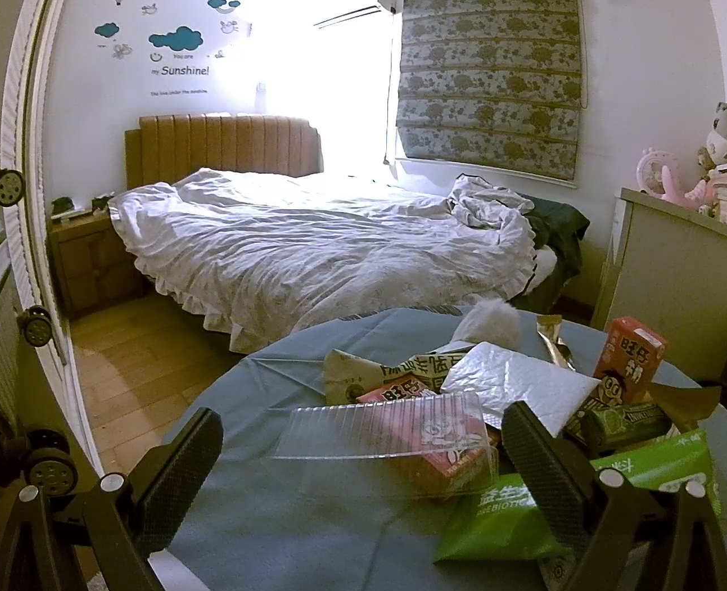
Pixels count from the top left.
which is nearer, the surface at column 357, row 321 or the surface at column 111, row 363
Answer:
surface at column 357, row 321
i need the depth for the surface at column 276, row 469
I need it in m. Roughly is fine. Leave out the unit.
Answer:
0.19
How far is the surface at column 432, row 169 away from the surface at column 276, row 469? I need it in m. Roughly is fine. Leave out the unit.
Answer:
2.17
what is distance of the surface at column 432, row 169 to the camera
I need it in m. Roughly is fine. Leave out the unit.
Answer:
2.09
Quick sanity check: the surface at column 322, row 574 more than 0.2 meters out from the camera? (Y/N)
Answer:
N
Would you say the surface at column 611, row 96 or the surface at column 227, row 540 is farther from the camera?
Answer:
surface at column 611, row 96
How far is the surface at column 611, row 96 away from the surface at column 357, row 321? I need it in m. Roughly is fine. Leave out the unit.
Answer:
1.90
